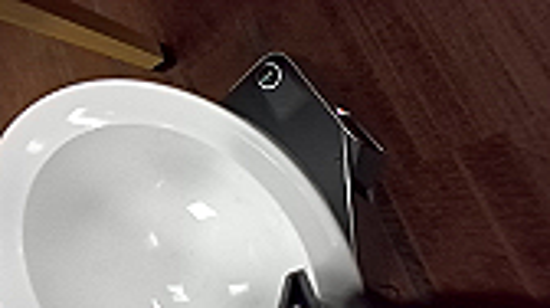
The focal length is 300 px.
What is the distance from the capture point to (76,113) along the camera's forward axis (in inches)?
6.23

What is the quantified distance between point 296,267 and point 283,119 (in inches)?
17.76

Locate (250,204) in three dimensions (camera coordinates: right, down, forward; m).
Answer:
(-0.014, 0.030, 0.172)

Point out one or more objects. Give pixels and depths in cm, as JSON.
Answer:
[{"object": "white glossy bowl", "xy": [148, 214], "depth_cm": 17.6}]

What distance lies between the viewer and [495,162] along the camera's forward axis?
689 mm

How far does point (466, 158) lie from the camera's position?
71.2 centimetres

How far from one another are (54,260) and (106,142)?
0.240 ft

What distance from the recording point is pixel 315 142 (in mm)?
561

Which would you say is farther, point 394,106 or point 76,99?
point 394,106

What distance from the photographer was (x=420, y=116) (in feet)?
2.461

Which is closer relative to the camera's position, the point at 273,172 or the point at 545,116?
the point at 273,172

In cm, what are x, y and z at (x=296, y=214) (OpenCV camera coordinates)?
(1.2, 3.2, 15.6)

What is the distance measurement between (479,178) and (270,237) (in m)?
0.722

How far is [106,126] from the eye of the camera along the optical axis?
0.161 meters

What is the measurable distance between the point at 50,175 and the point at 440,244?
812 millimetres

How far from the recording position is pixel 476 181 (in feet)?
2.312

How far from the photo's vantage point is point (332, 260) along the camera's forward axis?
15.2 cm
